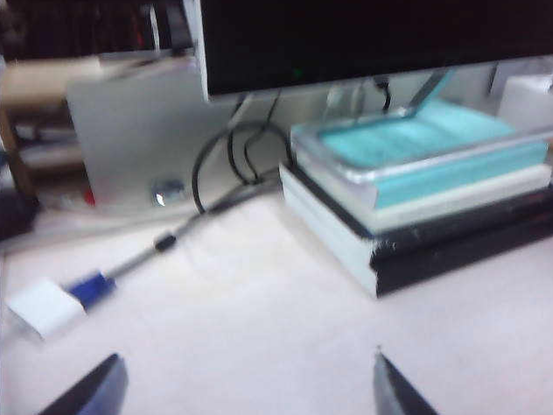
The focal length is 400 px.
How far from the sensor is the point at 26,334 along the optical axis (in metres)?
0.35

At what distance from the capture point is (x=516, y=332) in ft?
1.13

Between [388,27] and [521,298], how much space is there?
0.947 feet

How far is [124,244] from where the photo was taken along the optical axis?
456 millimetres

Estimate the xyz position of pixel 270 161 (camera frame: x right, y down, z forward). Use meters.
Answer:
(-0.008, -0.065, 0.563)

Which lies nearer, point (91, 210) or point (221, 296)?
point (221, 296)

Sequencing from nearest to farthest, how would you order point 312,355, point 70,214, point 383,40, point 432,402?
point 432,402 < point 312,355 < point 383,40 < point 70,214

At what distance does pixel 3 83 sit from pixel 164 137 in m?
0.25

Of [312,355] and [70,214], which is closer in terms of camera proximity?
[312,355]

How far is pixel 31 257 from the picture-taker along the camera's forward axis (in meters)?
0.44

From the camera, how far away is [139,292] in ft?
1.28

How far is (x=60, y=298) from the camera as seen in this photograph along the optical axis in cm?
36.7

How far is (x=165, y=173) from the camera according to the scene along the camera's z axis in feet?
1.73

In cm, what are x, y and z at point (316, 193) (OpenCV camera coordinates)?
(4.6, -1.7, 45.4)

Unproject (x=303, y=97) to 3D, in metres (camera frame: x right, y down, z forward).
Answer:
(0.035, -0.143, 0.516)

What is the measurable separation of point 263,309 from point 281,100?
27.3 centimetres

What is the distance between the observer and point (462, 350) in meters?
0.33

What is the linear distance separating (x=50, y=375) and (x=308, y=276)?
237mm

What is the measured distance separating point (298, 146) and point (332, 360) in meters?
0.25

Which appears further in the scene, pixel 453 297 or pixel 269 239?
pixel 269 239

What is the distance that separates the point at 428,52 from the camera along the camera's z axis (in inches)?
16.11

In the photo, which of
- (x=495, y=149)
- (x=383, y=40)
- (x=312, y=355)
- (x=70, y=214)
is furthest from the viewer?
(x=70, y=214)

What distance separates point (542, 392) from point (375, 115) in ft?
1.14
